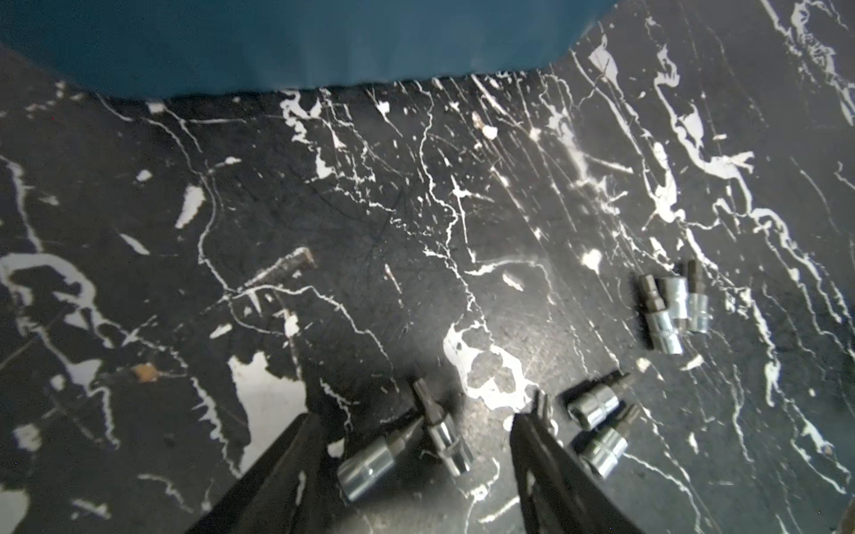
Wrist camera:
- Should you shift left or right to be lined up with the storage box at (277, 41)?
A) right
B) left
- B
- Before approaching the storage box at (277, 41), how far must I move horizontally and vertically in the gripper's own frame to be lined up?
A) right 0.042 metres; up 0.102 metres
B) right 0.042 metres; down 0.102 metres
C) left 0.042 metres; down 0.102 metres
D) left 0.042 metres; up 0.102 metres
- D
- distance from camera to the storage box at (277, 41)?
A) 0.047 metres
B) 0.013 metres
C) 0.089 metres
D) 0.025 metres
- C
